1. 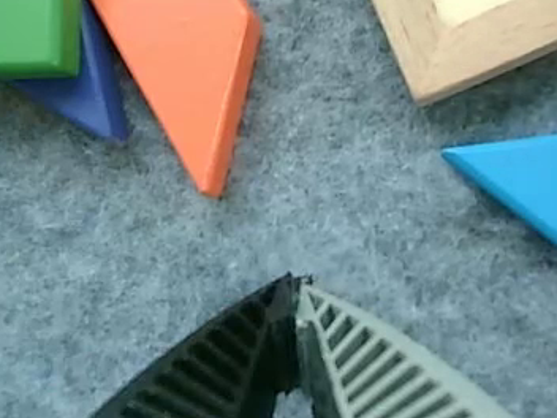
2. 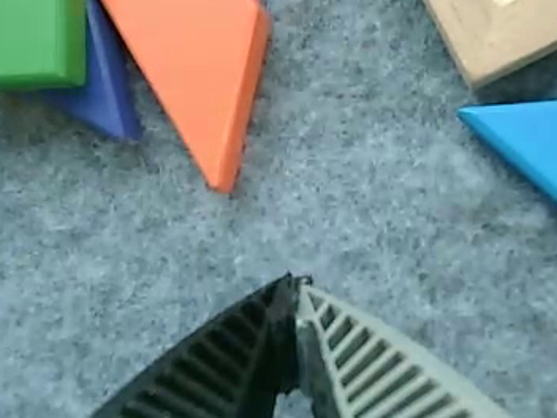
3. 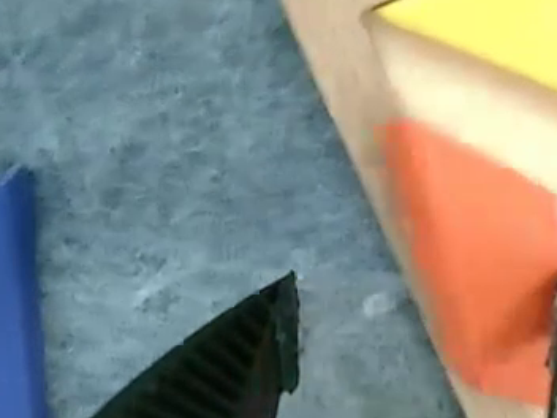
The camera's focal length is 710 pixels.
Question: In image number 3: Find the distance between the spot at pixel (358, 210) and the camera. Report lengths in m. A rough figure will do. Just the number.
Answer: 0.12

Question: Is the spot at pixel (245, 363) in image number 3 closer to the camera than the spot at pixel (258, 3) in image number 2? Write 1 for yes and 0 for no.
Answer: 1

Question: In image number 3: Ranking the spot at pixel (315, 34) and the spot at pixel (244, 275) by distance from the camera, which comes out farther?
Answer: spot at pixel (244, 275)

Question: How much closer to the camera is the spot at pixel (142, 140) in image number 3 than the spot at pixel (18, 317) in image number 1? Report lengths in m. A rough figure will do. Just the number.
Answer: 0.02

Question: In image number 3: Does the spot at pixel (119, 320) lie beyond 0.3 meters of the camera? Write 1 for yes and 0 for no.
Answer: 0

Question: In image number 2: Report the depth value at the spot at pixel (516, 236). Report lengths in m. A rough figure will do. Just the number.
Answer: 0.12

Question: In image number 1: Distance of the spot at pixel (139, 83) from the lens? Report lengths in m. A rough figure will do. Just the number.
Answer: 0.13

